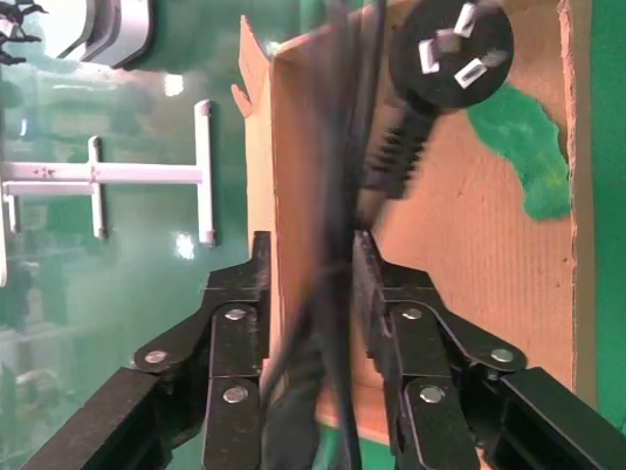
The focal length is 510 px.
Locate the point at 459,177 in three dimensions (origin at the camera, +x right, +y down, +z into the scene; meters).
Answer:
(0.083, -0.033, 0.296)

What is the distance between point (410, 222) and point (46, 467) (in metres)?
0.267

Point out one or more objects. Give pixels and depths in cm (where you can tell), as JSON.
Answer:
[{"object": "box floor", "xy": [487, 227], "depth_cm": 28.7}, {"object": "bundled black power cord", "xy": [335, 311]}]

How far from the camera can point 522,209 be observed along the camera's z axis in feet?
0.898

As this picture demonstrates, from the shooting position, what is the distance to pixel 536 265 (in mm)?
271

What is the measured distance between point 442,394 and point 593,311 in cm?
19.1

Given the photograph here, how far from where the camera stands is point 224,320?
0.117 m

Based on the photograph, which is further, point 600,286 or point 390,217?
point 390,217

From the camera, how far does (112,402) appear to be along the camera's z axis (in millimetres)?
91

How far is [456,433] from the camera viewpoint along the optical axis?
0.088 m

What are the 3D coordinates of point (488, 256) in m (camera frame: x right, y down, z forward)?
(0.097, 0.012, 0.288)

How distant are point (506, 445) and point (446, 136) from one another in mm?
221

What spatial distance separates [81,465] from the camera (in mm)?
77

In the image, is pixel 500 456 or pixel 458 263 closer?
pixel 500 456

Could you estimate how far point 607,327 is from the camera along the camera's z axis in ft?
0.818

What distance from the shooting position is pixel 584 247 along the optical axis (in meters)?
0.246

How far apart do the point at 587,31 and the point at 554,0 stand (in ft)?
0.081

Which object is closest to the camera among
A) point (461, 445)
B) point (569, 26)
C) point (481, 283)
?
point (461, 445)
